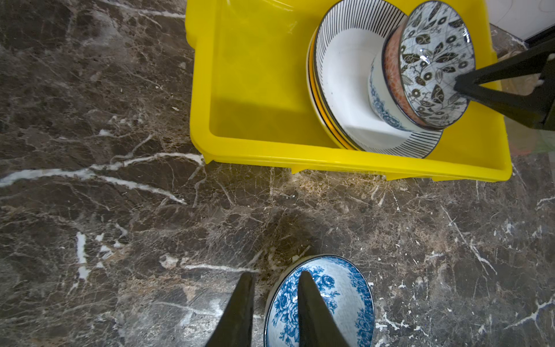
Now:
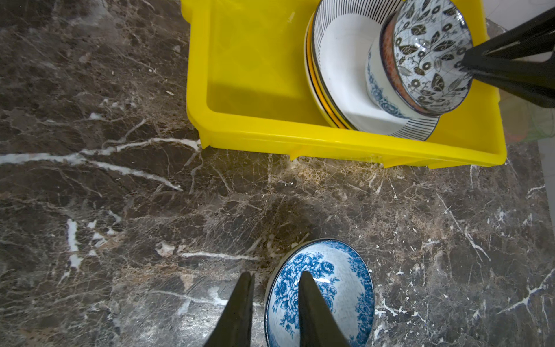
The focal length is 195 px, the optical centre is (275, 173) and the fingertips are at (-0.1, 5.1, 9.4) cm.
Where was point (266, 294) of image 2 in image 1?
[267, 307]
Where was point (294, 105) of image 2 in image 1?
[296, 119]
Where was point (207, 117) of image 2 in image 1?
[208, 142]
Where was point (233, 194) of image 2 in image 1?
[235, 207]
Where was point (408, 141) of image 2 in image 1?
[407, 159]
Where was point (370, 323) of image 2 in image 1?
[370, 339]
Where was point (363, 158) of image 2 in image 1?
[365, 171]
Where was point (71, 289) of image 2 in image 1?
[79, 300]
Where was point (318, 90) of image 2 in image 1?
[319, 105]
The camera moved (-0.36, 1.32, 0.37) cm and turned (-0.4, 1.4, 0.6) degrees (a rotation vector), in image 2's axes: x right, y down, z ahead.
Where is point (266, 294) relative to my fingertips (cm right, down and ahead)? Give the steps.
In image 1: (267, 307)
Lens distortion: small, but non-square pixels can throw off triangulation
Depth ≈ 18.0 cm
Right of the camera ≈ -0.8 cm
Down from the camera ≈ 10.4 cm
From the fingertips = (right, down, depth) − fingertips = (-0.8, 10.4, 18.0) − (-0.1, 5.1, 9.4) = (-0.7, 5.3, 8.6) cm
Would closing now pinch that exact spot? no
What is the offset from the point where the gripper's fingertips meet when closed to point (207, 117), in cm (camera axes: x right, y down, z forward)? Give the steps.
In image 1: (208, 142)
Lens distortion: small, but non-square pixels can throw off triangulation
Depth ≈ 12.2 cm
Right of the camera ≈ -4.3 cm
Down from the camera ≈ -3.3 cm
From the fingertips = (right, down, depth) − fingertips = (-4.3, -3.3, 12.2) − (-0.1, 5.1, 9.4) = (-4.2, -8.4, 2.8) cm
Would closing now pinch that exact spot? no
